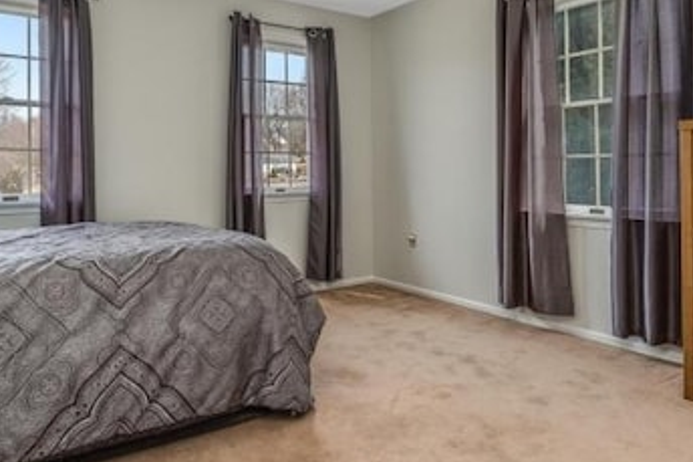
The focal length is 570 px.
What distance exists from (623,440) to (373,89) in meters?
3.46

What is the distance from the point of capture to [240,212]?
410 cm

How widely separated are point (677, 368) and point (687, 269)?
0.71 meters

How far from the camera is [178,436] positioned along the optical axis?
7.40ft

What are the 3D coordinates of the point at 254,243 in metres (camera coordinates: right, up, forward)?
(-0.41, -0.04, 2.47)

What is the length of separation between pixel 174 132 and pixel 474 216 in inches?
88.4

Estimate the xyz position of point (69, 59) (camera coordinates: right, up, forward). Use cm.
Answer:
(-173, 107, 330)

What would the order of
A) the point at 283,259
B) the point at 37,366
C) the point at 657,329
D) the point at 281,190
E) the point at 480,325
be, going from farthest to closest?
the point at 281,190 > the point at 480,325 > the point at 657,329 > the point at 283,259 > the point at 37,366

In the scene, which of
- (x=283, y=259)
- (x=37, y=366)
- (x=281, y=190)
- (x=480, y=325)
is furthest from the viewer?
(x=281, y=190)

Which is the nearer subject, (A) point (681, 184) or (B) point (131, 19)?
(A) point (681, 184)

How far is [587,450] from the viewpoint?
2.22 m

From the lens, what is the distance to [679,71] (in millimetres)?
2876

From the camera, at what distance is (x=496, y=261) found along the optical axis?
405 cm

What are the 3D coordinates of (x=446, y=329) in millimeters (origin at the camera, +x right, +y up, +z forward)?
(610, -597, 3711)

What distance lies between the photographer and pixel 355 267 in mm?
5075

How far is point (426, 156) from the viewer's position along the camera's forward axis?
453 centimetres

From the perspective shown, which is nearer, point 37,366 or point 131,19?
point 37,366

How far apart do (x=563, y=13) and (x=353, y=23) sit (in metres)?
1.90

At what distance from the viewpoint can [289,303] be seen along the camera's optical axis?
2.45 meters

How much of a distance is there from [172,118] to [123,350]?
2.25m

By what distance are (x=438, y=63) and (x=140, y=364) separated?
10.6 ft

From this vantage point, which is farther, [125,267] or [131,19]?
[131,19]

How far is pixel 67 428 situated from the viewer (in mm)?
1930
